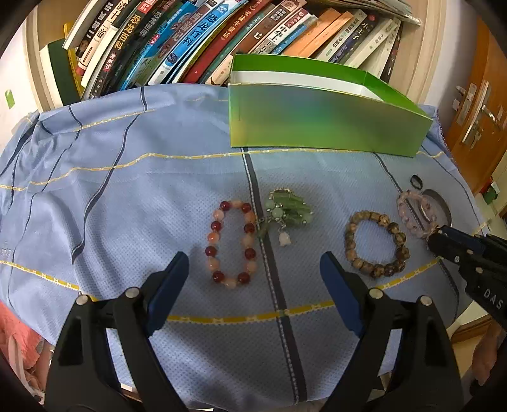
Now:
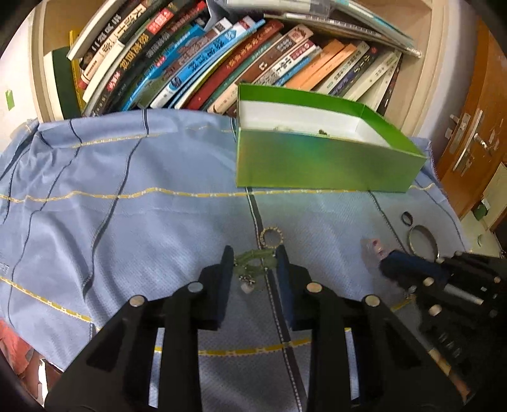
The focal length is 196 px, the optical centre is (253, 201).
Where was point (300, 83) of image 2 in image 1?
[297, 51]
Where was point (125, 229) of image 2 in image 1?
[118, 196]
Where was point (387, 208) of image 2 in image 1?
[394, 170]
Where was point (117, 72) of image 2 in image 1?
[112, 53]
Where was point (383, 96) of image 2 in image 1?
[385, 64]
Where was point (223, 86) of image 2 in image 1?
[219, 58]
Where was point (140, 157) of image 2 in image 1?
[137, 130]
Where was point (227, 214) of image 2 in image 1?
[221, 172]
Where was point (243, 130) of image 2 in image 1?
[236, 84]
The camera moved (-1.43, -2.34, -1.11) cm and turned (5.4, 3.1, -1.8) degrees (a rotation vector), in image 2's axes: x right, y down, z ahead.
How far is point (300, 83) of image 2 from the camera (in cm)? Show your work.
Same point in image 1: (297, 51)
Lens distortion: too large to triangulate
Estimated depth ≈ 32.2 cm
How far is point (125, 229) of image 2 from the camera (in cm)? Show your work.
Same point in image 1: (118, 196)
Lens distortion: too large to triangulate
Estimated depth ≈ 16.4 cm
